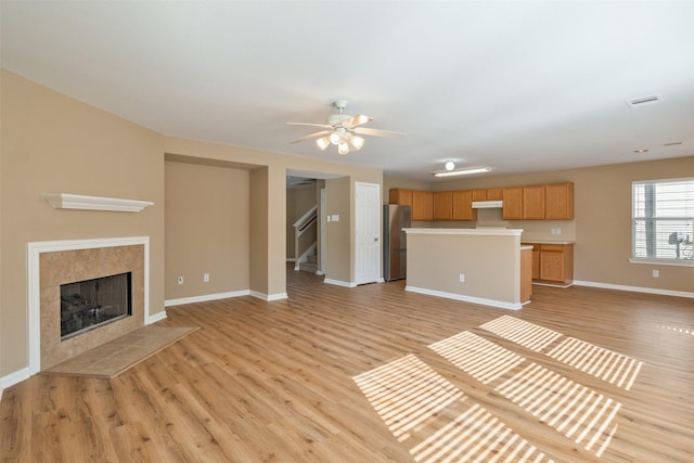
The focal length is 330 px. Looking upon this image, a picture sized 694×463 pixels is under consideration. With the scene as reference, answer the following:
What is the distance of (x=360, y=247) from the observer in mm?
7039

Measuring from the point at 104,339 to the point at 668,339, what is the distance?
6127mm

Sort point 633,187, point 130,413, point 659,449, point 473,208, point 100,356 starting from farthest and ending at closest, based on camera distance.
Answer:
1. point 473,208
2. point 633,187
3. point 100,356
4. point 130,413
5. point 659,449

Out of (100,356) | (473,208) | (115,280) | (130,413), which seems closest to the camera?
(130,413)

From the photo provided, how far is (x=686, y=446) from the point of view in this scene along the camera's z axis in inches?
75.7

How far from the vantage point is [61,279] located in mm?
3123

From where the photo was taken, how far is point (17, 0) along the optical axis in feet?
5.95

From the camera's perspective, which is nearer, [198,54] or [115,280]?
[198,54]

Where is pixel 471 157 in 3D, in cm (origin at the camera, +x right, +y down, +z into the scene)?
(225, -134, 606)

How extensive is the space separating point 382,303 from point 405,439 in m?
3.45

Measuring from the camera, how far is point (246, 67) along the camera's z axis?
8.43ft

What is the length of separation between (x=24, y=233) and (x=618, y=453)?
449 centimetres

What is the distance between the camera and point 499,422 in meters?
2.17

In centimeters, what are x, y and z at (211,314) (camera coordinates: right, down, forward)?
(-189, 117, 468)

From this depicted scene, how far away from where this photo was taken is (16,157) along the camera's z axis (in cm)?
275

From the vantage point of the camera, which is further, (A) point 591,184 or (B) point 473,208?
(B) point 473,208

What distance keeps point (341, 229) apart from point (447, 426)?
512 cm

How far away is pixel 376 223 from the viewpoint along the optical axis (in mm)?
7367

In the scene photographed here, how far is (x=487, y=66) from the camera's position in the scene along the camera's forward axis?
2539 mm

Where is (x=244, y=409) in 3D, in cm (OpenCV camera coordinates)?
(-71, 124, 233)

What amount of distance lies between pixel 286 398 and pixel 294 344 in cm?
112

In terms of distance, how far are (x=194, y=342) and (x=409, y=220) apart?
18.7ft

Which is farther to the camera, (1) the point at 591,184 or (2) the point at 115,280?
(1) the point at 591,184
